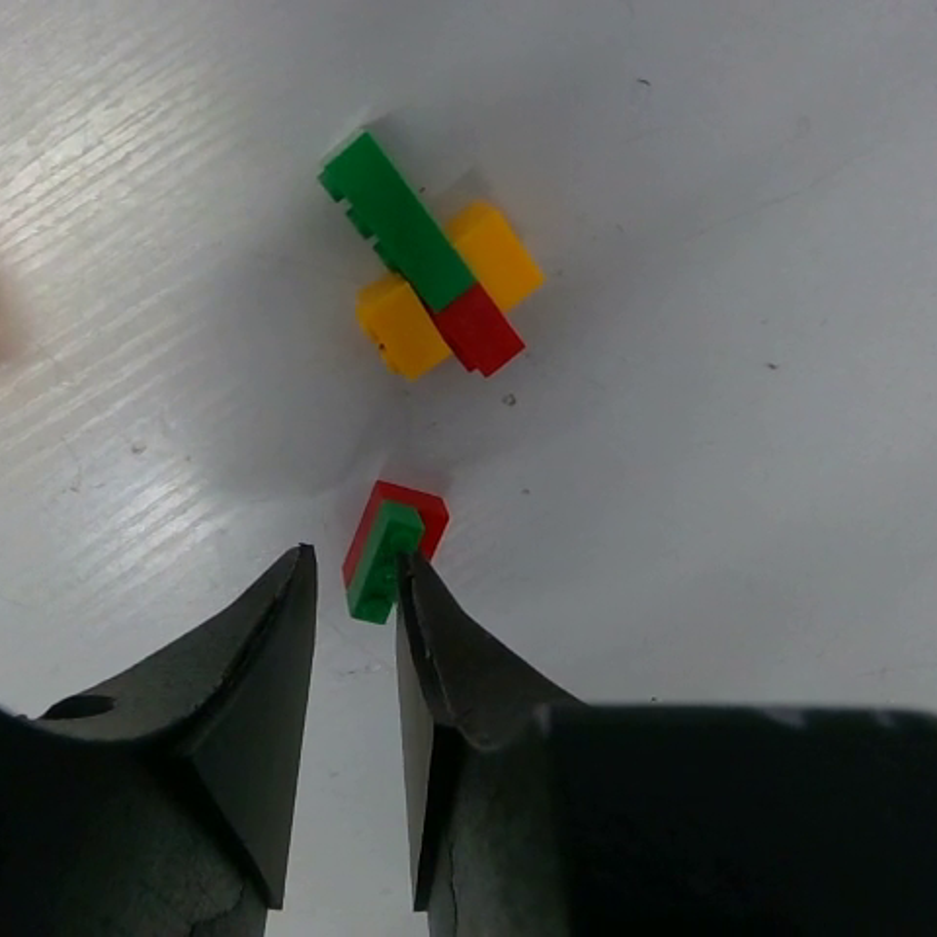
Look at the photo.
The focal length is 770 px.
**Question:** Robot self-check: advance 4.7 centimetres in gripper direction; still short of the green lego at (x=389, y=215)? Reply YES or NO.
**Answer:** NO.

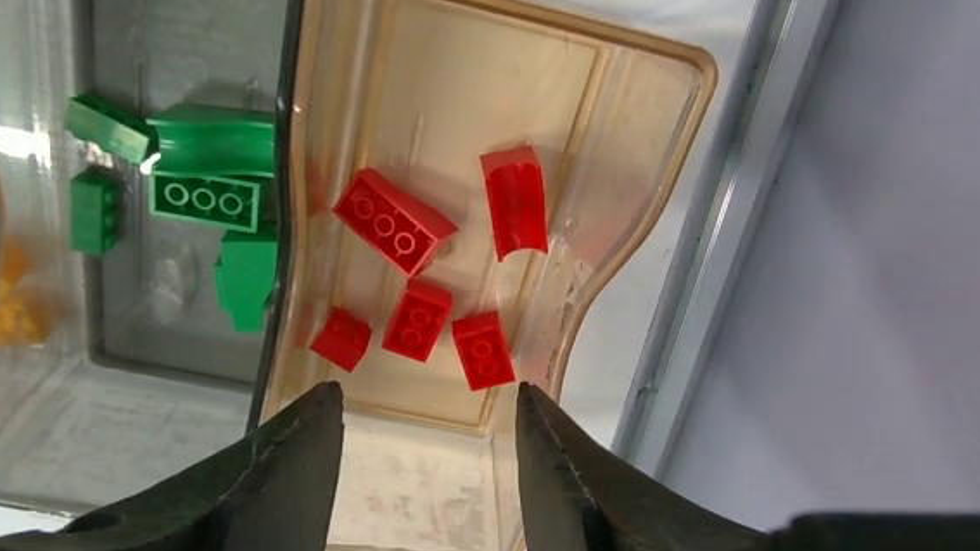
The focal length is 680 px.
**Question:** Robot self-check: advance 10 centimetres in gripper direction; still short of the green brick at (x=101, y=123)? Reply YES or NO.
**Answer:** NO.

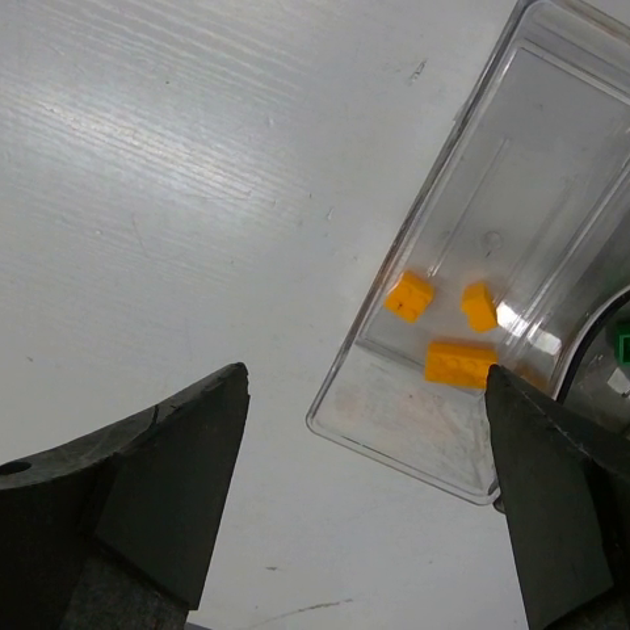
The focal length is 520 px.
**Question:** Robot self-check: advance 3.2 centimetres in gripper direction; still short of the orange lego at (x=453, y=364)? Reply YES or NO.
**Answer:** YES.

